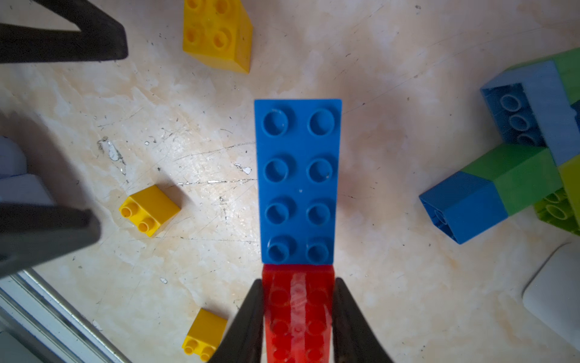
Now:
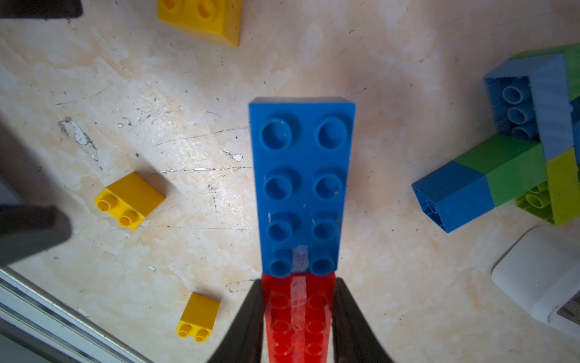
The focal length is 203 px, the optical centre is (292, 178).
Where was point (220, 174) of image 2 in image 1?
[231, 186]
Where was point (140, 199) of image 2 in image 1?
[158, 206]
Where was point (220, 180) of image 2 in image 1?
[230, 192]
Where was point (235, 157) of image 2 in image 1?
[244, 170]
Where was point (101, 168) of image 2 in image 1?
[127, 182]
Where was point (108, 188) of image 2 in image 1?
[131, 196]
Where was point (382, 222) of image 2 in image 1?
[392, 236]
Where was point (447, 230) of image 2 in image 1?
[459, 242]
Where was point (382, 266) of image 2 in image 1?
[396, 285]
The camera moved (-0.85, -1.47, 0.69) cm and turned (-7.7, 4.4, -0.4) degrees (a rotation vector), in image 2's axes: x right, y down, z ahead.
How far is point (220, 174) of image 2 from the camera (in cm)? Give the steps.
In image 1: (231, 186)
Lens distortion: small
Without the rotation = (231, 186) rotated by (7.7, -4.4, 0.4) degrees = (213, 158)
Parallax in y = 158 − 174 = -16 px
Pixels from centre = 158 − 178 = -20 px
Depth = (focal length × move down − pixels from centre × move ahead) / parallax = (203 × (-1.47) − (-20) × 0.69) / (-16) = (-298.41 − (-13.8)) / (-16) = -284.61 / (-16) = 17.8 cm
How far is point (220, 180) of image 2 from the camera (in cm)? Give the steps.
In image 1: (230, 192)
Lens distortion: small
Without the rotation = (230, 192) rotated by (7.7, -4.4, 0.4) degrees = (212, 164)
Parallax in y = 164 − 180 = -16 px
Pixels from centre = 164 − 178 = -14 px
Depth = (focal length × move down − pixels from centre × move ahead) / parallax = (203 × (-1.47) − (-14) × 0.69) / (-16) = (-298.41 − (-9.66)) / (-16) = -288.75 / (-16) = 18.0 cm
